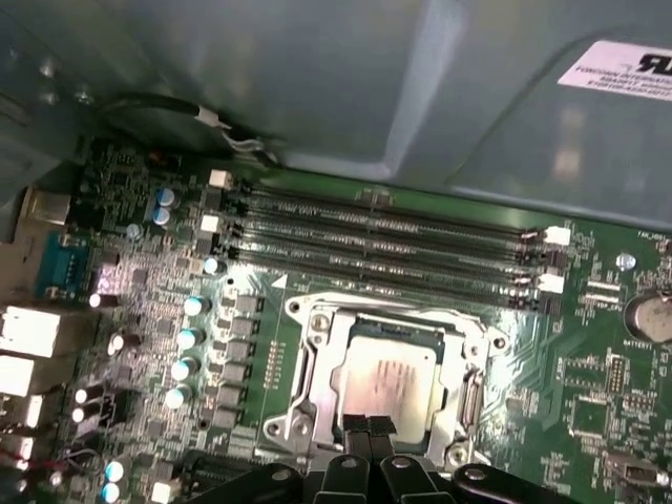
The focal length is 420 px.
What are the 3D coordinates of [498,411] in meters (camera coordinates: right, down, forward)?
(0.073, 0.069, 0.186)

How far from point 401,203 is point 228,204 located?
79mm

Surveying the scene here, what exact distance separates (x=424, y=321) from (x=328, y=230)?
60mm

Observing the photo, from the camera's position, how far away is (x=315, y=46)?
4.06 inches

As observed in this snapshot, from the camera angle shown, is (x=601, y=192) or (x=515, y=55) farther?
(x=601, y=192)

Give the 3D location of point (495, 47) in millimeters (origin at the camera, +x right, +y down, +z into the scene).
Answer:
(33, -44, 86)

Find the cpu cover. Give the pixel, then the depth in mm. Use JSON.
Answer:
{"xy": [316, 369], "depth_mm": 184}

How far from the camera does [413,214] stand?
7.56 inches

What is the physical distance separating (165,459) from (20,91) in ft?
0.52

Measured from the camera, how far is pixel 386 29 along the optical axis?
3.56 inches

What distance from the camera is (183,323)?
0.631ft

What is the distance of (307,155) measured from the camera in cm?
19.0

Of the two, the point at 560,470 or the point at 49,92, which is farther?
the point at 560,470

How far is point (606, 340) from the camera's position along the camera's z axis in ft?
0.61

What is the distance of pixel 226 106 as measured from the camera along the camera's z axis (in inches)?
5.87

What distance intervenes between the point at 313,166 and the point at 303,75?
3.05 inches

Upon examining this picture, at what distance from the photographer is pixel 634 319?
0.601ft

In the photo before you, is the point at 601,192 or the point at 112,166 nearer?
the point at 601,192
